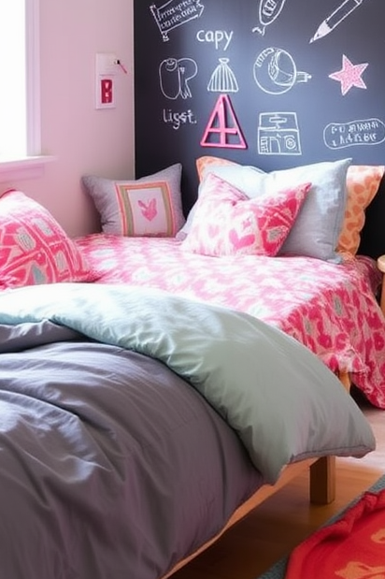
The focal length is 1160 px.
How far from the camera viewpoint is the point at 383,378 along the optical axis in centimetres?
423

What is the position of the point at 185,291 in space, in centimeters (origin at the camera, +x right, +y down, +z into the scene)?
(-2, 0, 399)

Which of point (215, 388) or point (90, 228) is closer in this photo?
point (215, 388)

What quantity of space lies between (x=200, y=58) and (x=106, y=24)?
1.39 ft

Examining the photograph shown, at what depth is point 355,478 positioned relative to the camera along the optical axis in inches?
138

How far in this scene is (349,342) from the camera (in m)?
4.01

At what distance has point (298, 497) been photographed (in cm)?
338

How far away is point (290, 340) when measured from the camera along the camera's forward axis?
3.06 meters

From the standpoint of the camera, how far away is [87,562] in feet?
7.08

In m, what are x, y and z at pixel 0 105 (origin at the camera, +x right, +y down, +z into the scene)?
(-0.75, -0.72, 4.54)

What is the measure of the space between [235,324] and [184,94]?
7.72 ft

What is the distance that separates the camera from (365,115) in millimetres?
4649

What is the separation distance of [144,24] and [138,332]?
2.69 meters

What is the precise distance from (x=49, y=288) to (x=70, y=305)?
0.27m

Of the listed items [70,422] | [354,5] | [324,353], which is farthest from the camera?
[354,5]

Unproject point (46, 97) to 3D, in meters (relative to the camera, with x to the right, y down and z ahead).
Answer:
(-0.58, -0.76, 4.62)

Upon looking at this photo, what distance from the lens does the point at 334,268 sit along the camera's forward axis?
13.9 feet

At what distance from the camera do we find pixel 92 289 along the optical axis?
304 cm

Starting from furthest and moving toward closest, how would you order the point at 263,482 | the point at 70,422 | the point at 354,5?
the point at 354,5, the point at 263,482, the point at 70,422

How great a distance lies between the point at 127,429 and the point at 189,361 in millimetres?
304

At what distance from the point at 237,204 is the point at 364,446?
1.58 meters

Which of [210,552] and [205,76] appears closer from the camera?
[210,552]

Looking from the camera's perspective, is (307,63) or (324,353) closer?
(324,353)
